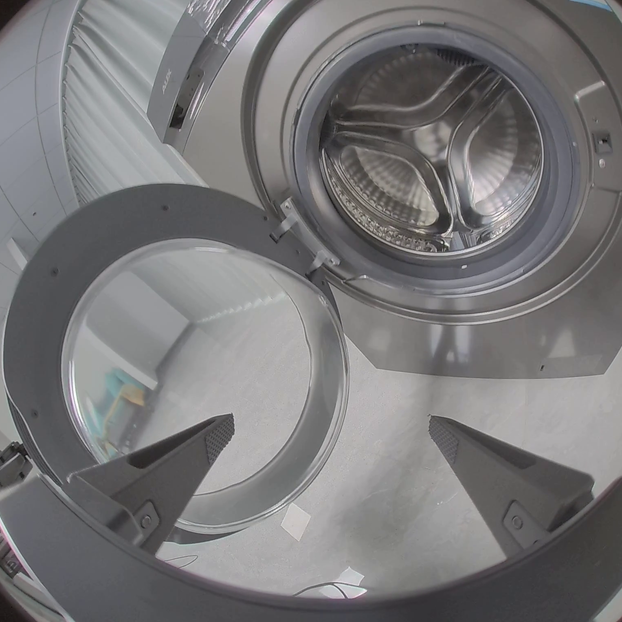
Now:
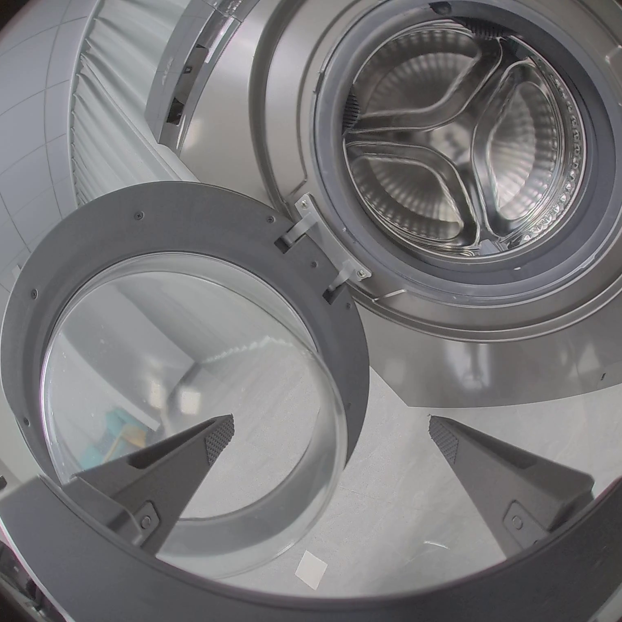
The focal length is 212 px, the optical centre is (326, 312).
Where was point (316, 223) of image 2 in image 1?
[297, 222]
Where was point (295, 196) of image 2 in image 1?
[280, 199]
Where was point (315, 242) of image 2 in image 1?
[296, 237]
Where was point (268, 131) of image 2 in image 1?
[258, 144]
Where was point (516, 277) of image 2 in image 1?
[456, 275]
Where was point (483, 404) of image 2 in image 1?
[438, 374]
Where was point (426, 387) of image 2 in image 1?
[389, 354]
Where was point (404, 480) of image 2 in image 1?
[368, 432]
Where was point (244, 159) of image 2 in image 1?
[238, 164]
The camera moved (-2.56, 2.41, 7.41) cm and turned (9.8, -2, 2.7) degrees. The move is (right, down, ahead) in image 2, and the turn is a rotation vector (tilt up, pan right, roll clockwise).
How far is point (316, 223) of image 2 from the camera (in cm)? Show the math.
In image 1: (297, 222)
Lens distortion: small
With the camera's turn undone = (297, 222) rotated by (-9.8, 2, -2.7) degrees = (303, 264)
Disparity in y = 264 - 223 = 41 px
Pixels from centre = 264 - 312 = -48 px
Depth = (focal length · move down - pixels from centre · move ahead) / disparity = (212 · 2.41 - (-48) · 7.41) / 41 = (510.92 - (-355.68)) / 41 = 866.6 / 41 = 21.1 cm
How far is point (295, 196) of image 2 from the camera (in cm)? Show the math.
In image 1: (280, 199)
Lens distortion: too large to triangulate
Estimated depth ≈ 22.8 cm
